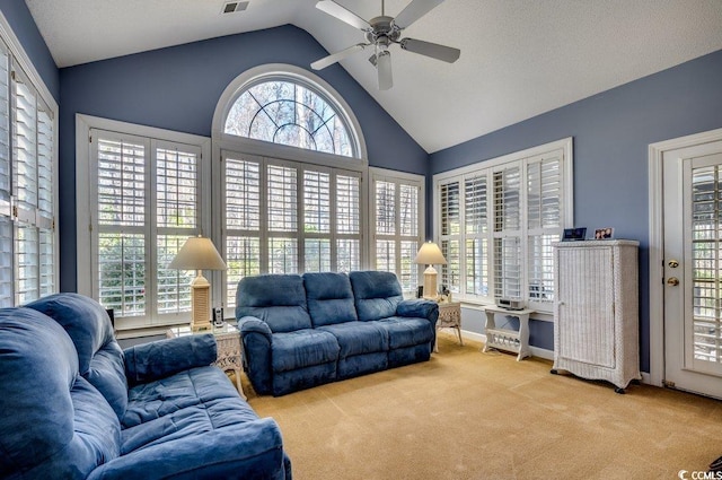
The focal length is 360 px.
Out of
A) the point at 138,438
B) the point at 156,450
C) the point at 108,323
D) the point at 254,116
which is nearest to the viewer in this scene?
the point at 156,450

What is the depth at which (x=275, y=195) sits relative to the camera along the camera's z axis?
4277 millimetres

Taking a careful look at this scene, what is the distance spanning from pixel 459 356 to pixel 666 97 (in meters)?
3.26

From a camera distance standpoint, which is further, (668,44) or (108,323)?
(668,44)

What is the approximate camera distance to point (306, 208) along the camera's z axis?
4496 millimetres

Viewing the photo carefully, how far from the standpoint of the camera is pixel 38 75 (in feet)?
8.21

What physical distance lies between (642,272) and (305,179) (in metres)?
3.69

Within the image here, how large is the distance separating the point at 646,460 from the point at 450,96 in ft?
13.0

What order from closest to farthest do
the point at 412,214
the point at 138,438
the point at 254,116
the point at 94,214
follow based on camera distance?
the point at 138,438
the point at 94,214
the point at 254,116
the point at 412,214

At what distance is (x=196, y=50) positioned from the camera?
12.5 feet

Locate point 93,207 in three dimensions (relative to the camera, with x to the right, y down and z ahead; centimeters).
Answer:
(-243, -30, 327)

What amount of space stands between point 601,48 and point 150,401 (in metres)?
4.42

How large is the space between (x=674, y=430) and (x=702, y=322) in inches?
44.2

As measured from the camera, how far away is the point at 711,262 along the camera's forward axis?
300 centimetres

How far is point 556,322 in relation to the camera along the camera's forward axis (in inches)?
145

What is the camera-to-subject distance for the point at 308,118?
15.2ft

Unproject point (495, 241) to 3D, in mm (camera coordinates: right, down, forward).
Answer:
(1776, 15, 4742)

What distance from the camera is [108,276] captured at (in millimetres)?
3342

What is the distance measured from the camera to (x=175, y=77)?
12.1ft

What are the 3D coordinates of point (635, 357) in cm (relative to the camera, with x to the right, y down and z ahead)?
(256, 109, 336)

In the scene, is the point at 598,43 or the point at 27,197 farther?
the point at 598,43

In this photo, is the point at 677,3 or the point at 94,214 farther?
the point at 94,214

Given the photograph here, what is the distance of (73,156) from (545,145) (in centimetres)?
481
